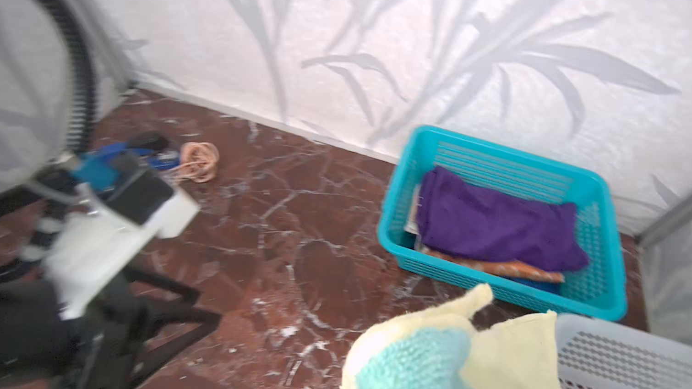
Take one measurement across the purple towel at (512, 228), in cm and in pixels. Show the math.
Physical span ≈ 27.7 cm
Edge pixels: (419, 203), (580, 247)
Apparent span = sqrt((580 - 419)^2 + (247 - 203)^2) = 167 px
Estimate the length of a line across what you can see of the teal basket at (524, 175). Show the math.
Physical span ≈ 36.2 cm
Edge pixels: (388, 190), (622, 257)
Apparent span = sqrt((622 - 388)^2 + (257 - 190)^2) = 243 px
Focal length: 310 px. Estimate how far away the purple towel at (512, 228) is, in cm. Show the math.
Depth = focal length * physical span / apparent span = 310 * 27.7 / 167 = 51.4 cm
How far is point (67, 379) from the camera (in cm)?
18.6
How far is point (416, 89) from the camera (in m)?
0.564
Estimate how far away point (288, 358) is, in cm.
44.1
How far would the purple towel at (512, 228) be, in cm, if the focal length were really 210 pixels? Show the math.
Depth = focal length * physical span / apparent span = 210 * 27.7 / 167 = 34.8 cm
